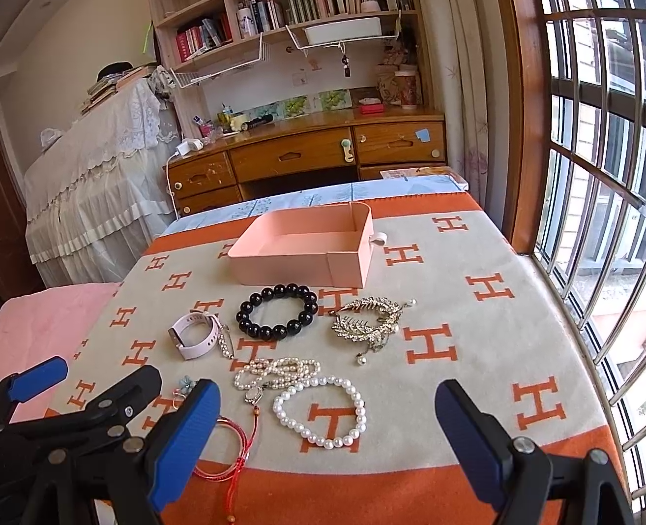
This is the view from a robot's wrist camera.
Q1. Distance from the surface at (277, 119) to the surface at (190, 224) (inches)? Leave out the unit.
A1. 44.2

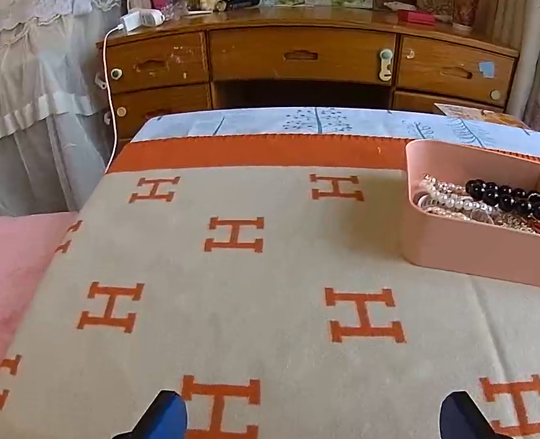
Q2. Distance from the surface at (285, 26) to the surface at (32, 282) (inches)? Leave out the unit.
A2. 32.8

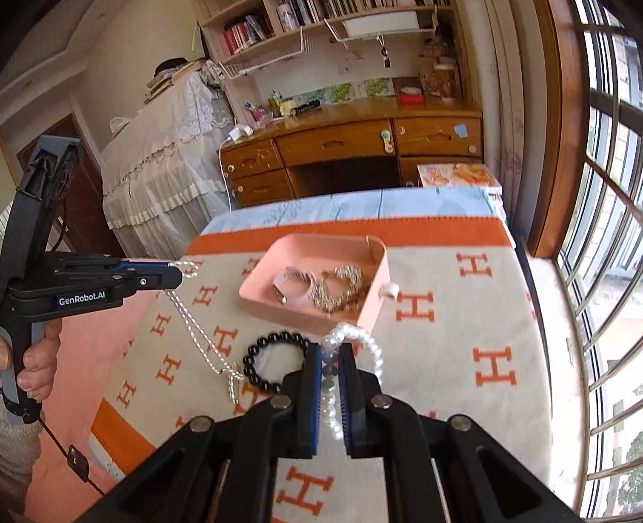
Q3. Distance from the surface at (353, 411) to the surface at (447, 385) (inches)? Leave out the unit.
A3. 7.8

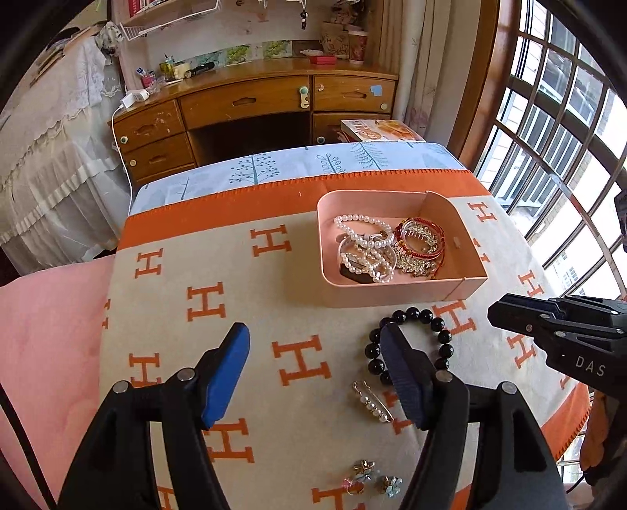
Q4. Distance from the surface at (156, 163) to the surface at (211, 287) (inches)? Leave out the unit.
A4. 36.4

